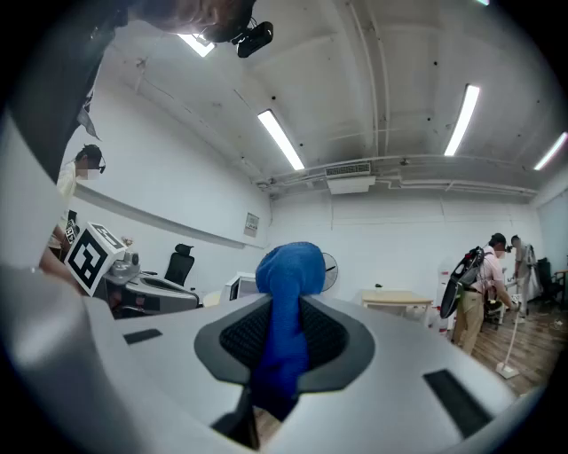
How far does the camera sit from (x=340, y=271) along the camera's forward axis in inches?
104.30

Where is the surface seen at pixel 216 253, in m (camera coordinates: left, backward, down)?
(1.440, -2.573, 0.528)

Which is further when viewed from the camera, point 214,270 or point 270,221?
point 270,221

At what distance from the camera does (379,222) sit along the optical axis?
253.7cm

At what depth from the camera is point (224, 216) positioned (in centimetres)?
264.0

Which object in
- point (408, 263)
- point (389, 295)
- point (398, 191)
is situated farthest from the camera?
point (398, 191)

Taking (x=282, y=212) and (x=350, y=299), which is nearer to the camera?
(x=350, y=299)

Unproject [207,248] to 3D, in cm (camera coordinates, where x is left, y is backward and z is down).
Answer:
(155.0, -238.6, 41.2)

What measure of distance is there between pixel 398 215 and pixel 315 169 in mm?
2122

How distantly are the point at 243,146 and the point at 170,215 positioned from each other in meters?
1.90

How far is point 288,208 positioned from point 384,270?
2.77 m

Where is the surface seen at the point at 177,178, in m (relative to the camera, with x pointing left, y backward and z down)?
(1.763, -1.759, -0.799)

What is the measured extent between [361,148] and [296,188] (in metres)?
1.92

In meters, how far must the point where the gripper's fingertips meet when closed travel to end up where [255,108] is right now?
2.55

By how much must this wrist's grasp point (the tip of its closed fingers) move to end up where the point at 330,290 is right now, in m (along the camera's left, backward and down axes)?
(-0.940, -2.513, 1.278)

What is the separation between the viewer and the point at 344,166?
2317mm

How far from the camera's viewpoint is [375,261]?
93.50 inches

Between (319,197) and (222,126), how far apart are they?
8.768ft

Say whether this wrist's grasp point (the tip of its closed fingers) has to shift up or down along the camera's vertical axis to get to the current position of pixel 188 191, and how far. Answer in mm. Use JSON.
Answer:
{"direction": "up", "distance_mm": 661}

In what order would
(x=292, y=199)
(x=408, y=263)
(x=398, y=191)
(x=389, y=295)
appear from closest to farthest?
1. (x=389, y=295)
2. (x=408, y=263)
3. (x=398, y=191)
4. (x=292, y=199)

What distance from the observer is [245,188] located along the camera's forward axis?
10.236ft

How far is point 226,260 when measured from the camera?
9.103 feet

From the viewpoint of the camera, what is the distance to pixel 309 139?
7.700 feet

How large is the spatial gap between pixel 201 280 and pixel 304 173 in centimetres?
319.0

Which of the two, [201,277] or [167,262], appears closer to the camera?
[167,262]

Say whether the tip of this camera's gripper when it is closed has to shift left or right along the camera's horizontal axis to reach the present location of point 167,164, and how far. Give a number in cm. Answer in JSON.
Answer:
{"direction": "left", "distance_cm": 186.2}

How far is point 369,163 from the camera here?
81.95 inches
